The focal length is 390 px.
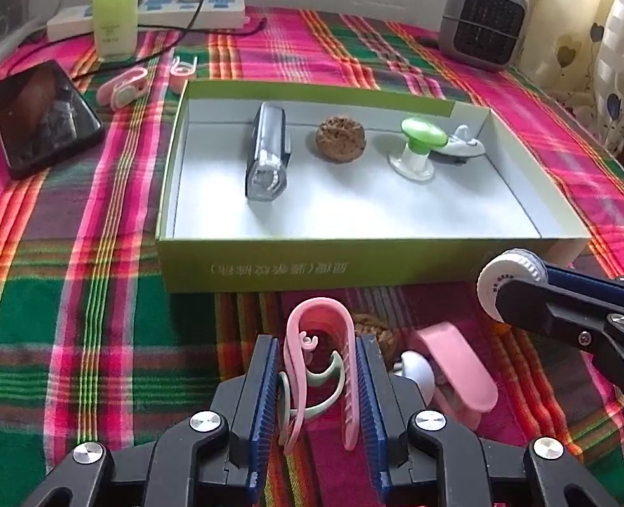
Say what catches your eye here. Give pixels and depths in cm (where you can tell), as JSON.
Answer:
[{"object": "white ball", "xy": [416, 372]}, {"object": "green box", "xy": [378, 263], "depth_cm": 18.0}, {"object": "pink clip", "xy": [318, 374]}, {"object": "walnut", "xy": [382, 326]}]

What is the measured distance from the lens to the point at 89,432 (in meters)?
0.122

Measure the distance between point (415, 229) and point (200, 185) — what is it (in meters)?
0.127

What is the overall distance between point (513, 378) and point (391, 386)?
11.2 centimetres

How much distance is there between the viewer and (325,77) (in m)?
0.341

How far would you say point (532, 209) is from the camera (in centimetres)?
23.3

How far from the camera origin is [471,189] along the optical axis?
0.257m

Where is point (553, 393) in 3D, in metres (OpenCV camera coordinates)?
(0.123, 0.072, 0.162)

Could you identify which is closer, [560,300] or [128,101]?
[560,300]

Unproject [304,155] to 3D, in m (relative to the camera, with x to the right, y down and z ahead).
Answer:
(-0.005, -0.064, 0.250)

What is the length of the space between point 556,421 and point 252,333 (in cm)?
15.4

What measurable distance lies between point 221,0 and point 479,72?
359mm

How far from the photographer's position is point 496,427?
149 mm

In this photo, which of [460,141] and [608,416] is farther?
[460,141]

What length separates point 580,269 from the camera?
0.747 feet

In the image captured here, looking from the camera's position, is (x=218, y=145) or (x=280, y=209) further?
(x=218, y=145)

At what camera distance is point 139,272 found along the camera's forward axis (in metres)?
0.174

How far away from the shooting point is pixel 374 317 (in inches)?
7.02
